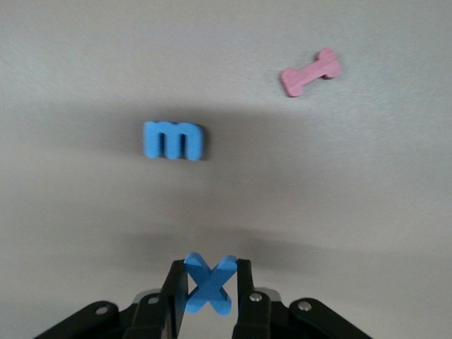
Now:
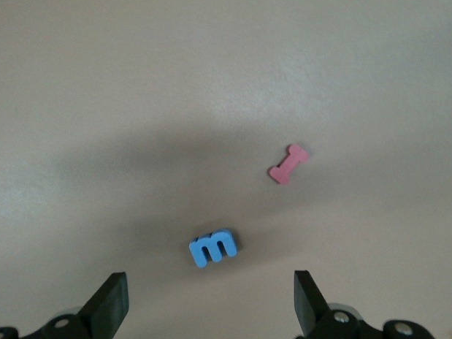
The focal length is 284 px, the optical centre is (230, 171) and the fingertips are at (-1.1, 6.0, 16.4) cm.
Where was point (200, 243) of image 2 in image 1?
[159, 127]
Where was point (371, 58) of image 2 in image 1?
out of view
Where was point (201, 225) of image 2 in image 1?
[171, 107]
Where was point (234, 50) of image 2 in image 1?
out of view
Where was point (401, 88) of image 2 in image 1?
out of view
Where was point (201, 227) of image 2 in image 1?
[169, 110]
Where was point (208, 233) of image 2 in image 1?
[174, 121]
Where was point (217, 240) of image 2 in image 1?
[182, 131]
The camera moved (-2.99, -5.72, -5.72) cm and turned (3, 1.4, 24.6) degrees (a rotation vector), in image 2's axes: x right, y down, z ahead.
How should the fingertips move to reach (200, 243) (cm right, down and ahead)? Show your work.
Match in image 1: (159, 127)
Lens distortion: small
Corrected for the turn = (159, 127) rotated by (-3, -1.4, -24.6) degrees = (143, 176)
Disparity in y = 176 - 243 = -67 px
Pixels from centre = 176 - 171 = 5 px
Depth = (focal length * move down - pixels from centre * move ahead) / disparity = (284 * (-5.72) - 5 * (-5.72)) / (-67) = (-1624.48 - (-28.6)) / (-67) = -1595.88 / (-67) = 23.8 cm
Right of the camera = (x - centre x) * depth / focal length = (200 - 230) * 23.8 / 284 = -2.5 cm
Down from the camera = (y - centre y) * depth / focal length = (243 - 171) * 23.8 / 284 = 6.0 cm
Offset = (right, down, depth) - fingertips = (-2.5, 6.0, 23.8) - (-1.1, 6.0, 16.4) = (-1.4, 0.0, 7.4) cm
Between the fingers? no
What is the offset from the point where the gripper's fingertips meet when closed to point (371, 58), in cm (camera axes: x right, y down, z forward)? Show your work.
Match in image 1: out of view, so can't triangulate
Depth by eye: about 21.8 cm
Right of the camera: about 11.0 cm
Down from the camera: about -8.8 cm
Offset = (right, down, depth) - fingertips = (11.0, -8.8, 21.8) - (-1.1, 6.0, 16.4) = (12.1, -14.8, 5.4) cm
Between the fingers? no
